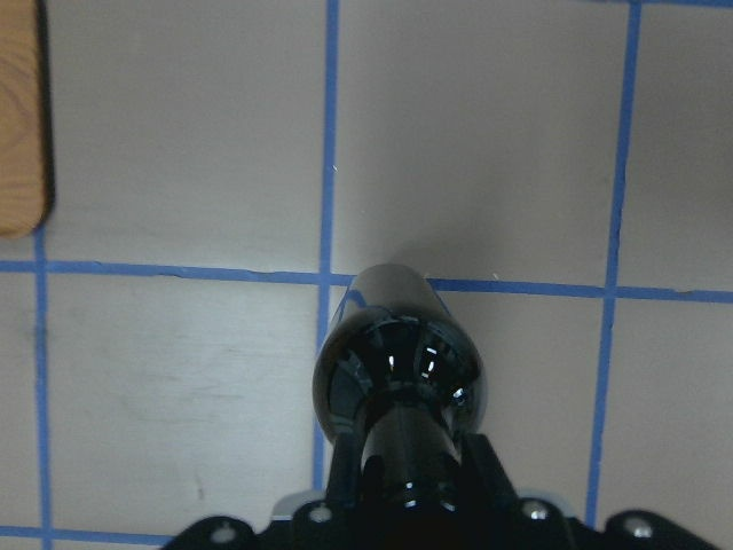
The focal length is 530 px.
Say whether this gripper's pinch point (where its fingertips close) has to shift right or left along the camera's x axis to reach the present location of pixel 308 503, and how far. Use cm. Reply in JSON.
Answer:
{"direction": "left", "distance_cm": 2.6}

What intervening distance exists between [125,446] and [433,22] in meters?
0.454

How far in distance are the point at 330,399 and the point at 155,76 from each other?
0.357 m

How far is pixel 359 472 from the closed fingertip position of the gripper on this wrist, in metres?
0.025

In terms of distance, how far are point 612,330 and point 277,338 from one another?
0.292 meters

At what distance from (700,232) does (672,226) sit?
0.081 ft

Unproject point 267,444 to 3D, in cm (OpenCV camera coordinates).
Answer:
(-9.3, 15.1, 47.2)

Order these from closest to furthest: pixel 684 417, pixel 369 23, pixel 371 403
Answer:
pixel 371 403 → pixel 369 23 → pixel 684 417

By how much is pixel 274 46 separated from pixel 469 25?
16.2 cm

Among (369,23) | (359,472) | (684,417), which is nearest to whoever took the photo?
(359,472)

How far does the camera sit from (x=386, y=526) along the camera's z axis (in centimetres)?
12.1

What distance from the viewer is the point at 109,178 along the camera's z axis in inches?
17.71

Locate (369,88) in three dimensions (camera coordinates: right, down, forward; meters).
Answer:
(-0.002, -0.155, 0.443)

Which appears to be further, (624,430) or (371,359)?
(624,430)

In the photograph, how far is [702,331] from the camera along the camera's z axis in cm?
46.2

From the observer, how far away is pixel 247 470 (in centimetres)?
47.4

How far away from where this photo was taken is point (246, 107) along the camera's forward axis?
0.445 metres

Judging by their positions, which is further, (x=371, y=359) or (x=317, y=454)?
(x=317, y=454)

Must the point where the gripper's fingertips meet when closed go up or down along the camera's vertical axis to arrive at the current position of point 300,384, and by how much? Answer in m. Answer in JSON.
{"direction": "down", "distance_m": 0.039}

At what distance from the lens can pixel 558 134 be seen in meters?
0.447

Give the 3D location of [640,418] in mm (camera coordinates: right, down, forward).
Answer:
(239, 129, 470)

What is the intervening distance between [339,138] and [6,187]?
11.25 inches

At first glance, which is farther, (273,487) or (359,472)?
(273,487)

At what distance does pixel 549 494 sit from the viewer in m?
0.470

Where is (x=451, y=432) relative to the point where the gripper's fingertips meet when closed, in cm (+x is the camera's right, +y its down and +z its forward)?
(1.8, 0.1, 3.9)

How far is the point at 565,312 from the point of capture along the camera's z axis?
461 millimetres

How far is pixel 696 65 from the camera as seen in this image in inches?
17.36
